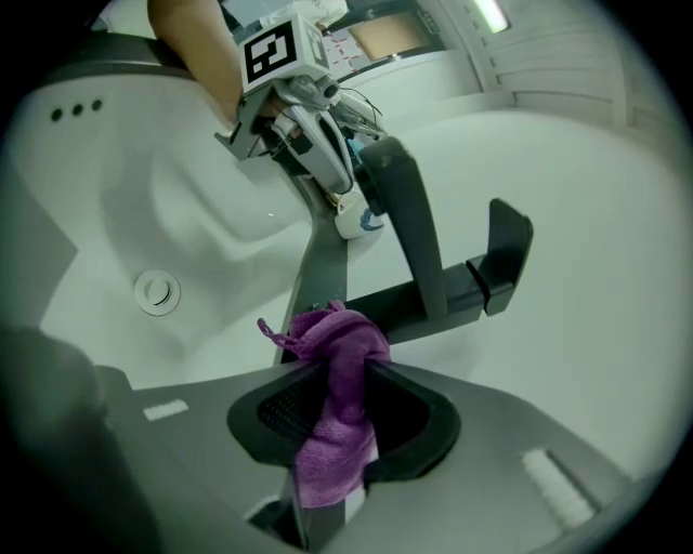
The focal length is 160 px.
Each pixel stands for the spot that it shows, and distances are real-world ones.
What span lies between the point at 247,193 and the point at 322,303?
24.0 cm

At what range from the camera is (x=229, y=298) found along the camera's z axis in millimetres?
185

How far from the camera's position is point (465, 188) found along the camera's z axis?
0.296 metres

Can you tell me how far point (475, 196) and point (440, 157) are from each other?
0.375m

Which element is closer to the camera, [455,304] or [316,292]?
[455,304]

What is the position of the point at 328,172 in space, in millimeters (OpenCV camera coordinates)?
(-20, -108, 155)

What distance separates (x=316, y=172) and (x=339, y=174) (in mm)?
24

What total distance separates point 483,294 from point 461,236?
0.543ft

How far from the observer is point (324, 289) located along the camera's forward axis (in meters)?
0.214

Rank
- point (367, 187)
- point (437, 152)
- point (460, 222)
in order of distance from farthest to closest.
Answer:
point (437, 152) > point (460, 222) > point (367, 187)

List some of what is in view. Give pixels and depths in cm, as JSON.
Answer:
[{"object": "faucet", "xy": [476, 285], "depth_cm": 10.5}, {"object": "cloth", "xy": [340, 356], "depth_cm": 10.4}]

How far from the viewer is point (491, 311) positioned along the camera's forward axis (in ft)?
0.342

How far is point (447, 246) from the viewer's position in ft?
0.748

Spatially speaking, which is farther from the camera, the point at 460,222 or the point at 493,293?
the point at 460,222

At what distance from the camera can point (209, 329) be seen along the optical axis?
0.161m

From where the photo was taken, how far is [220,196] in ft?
0.725

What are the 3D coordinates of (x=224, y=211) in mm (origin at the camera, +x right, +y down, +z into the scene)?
(-208, -109, 229)

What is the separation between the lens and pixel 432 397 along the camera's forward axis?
0.049 metres
